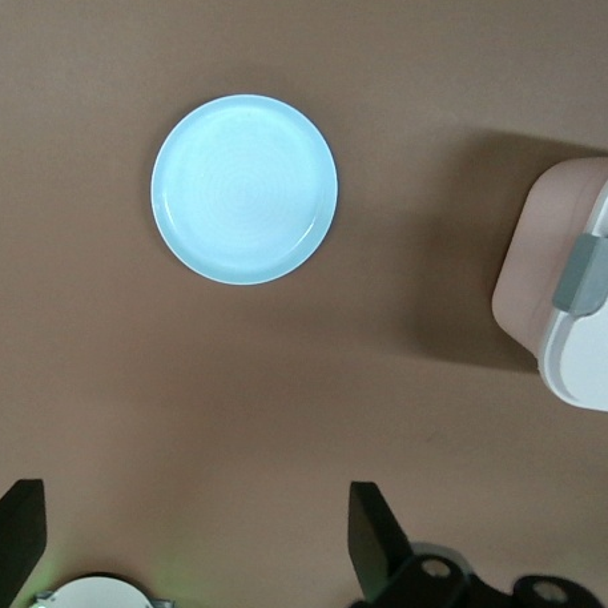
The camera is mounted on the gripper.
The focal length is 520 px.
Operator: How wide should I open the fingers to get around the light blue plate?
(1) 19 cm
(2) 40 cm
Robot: 1
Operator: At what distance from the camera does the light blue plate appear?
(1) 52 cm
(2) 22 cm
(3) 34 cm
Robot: 1
